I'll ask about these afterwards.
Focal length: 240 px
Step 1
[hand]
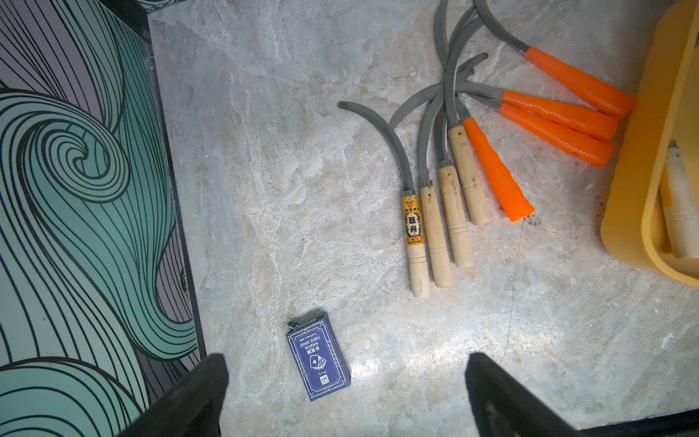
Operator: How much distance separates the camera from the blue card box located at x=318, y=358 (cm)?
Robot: 33.4 centimeters
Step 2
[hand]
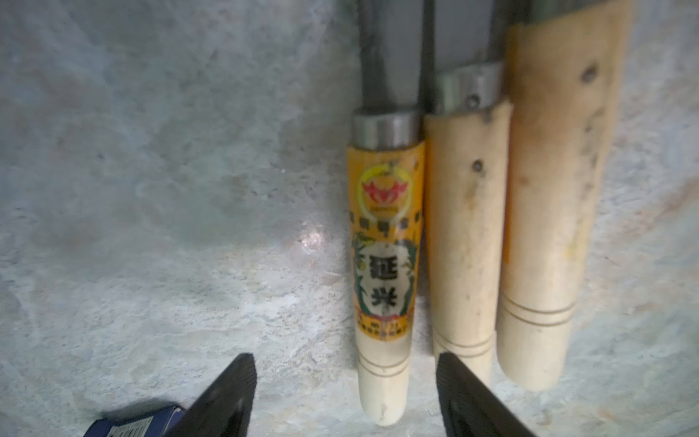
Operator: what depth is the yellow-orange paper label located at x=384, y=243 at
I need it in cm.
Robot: 6.8 centimeters
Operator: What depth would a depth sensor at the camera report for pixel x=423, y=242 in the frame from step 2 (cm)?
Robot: 9.0 centimeters
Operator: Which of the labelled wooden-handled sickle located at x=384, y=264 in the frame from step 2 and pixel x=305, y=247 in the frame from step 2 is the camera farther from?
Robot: pixel x=305, y=247 in the frame from step 2
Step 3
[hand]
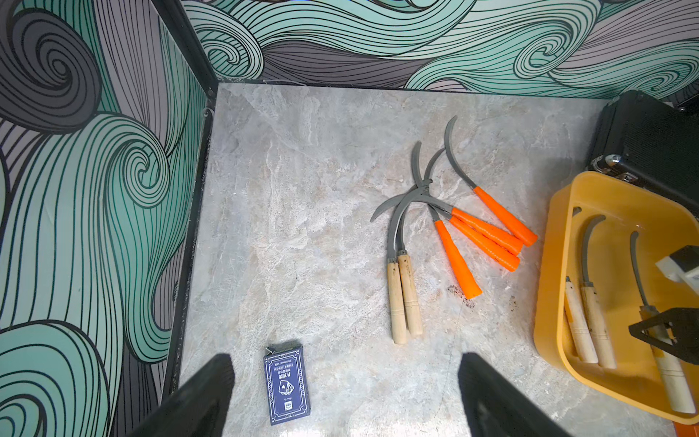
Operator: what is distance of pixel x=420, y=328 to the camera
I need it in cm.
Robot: 41.1 centimeters
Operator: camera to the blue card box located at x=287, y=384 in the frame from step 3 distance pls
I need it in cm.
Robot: 38.1 centimeters
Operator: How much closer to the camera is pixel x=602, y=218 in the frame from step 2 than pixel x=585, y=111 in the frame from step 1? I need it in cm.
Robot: 22.9 centimeters
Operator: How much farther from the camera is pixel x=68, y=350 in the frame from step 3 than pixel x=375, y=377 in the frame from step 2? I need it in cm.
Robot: 17.4 centimeters
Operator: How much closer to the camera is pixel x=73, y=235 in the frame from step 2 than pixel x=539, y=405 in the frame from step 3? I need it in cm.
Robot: 33.0 centimeters
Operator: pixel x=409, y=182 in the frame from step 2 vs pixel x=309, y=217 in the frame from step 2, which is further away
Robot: pixel x=309, y=217 in the frame from step 2
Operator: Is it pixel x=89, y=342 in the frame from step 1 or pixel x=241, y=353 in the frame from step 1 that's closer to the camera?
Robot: pixel x=89, y=342 in the frame from step 1
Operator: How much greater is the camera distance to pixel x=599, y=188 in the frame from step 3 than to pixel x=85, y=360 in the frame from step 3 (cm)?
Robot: 18.3 centimeters
